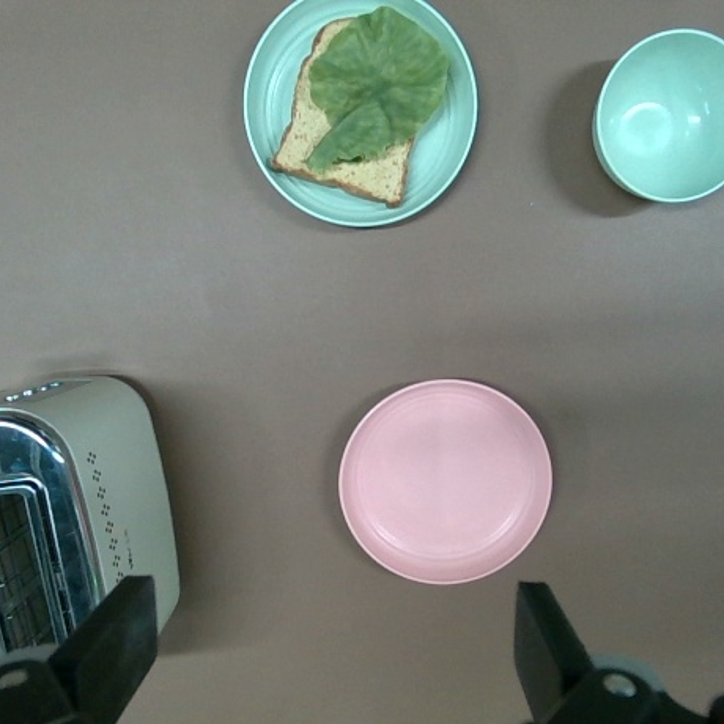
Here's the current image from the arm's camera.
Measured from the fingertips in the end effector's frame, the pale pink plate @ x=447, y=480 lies 8.0 cm to the right, 6.8 cm down and 42.0 cm forward.
